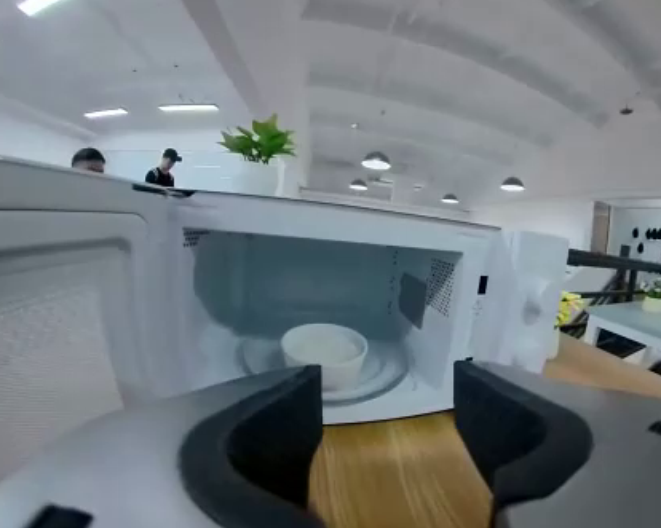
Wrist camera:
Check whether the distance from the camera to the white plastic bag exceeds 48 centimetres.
not visible
Point to a bowl, then give the depth in cm.
(x=326, y=353), 28.2 centimetres
What is the depth value of pixel (x=296, y=330) in cm? Digits only.
30.6
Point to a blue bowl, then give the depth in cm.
not in the image
Guess how far pixel (x=422, y=85) is from the lens. Use cm. Digits only.
321.3
